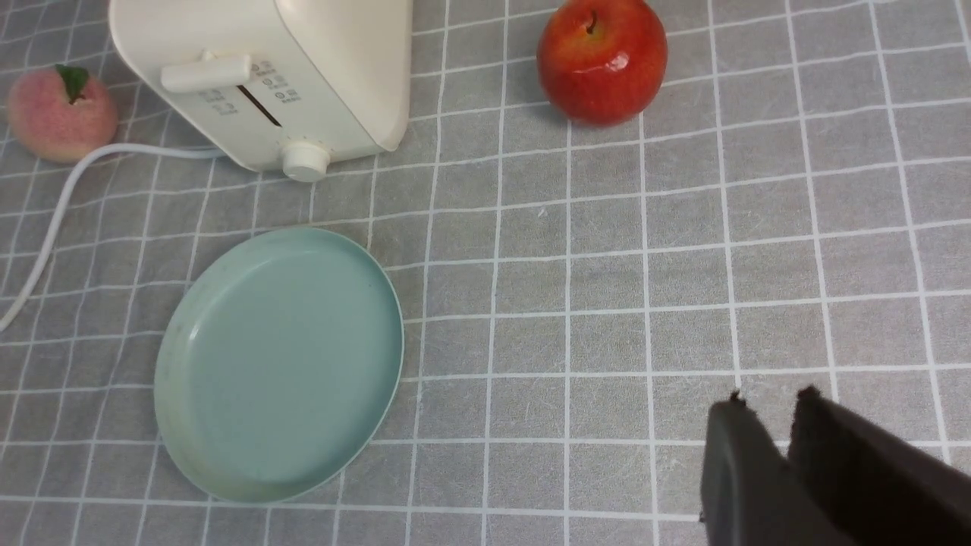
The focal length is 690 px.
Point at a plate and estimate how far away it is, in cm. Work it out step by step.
Position in the image: (281, 351)
Endpoints: (195, 485), (360, 247)
Size in the image = √((360 − 195)² + (485 − 247)²) = 290 px
True size ≈ 18.7 cm
Depth = focal length × true size / size in the image = 690 × 18.7 / 290 = 44.5 cm
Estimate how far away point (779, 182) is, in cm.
41.3
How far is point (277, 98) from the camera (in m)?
0.415
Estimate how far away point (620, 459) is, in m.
0.386
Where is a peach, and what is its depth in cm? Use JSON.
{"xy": [62, 111], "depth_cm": 54.6}
